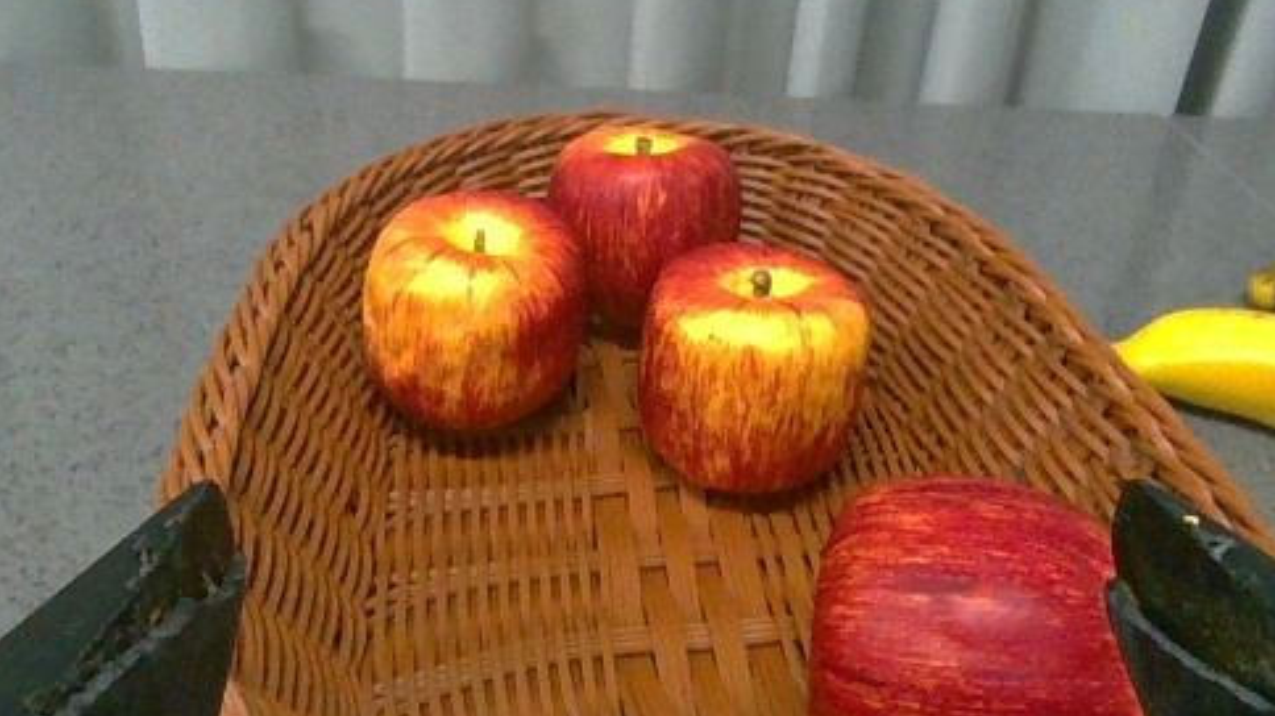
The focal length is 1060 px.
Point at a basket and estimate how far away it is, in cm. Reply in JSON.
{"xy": [522, 656], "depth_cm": 25.6}
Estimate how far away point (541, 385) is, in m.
0.31
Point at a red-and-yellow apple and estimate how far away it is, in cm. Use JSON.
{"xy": [475, 306], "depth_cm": 29.3}
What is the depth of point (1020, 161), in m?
0.58
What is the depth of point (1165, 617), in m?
0.09
